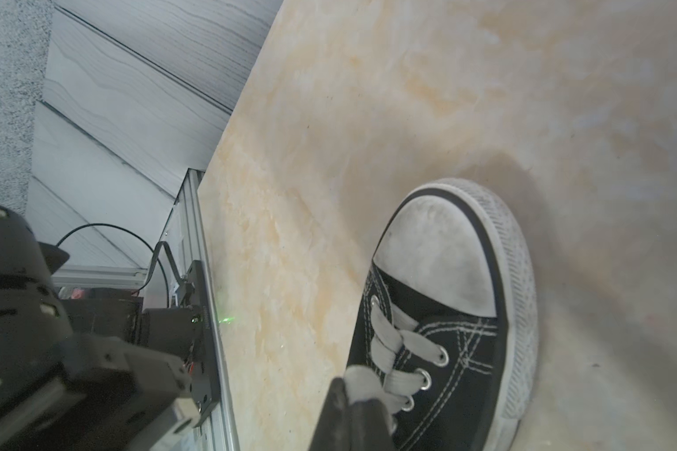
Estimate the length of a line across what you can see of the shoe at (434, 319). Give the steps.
True size ≈ 8.6 cm
Edges: (360, 305), (537, 340)
Size in pixels = √((537 - 360)² + (340 - 305)²) = 180 px
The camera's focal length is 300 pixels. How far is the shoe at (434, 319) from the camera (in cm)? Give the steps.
Distance from the camera = focal length · true size / size in pixels = 300 · 8.6 / 180 = 14.3 cm
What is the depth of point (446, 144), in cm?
19.0
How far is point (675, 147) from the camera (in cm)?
11.6
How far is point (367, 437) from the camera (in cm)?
6.7
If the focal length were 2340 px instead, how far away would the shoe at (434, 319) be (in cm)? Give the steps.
Distance from the camera = focal length · true size / size in pixels = 2340 · 8.6 / 180 = 111.8 cm
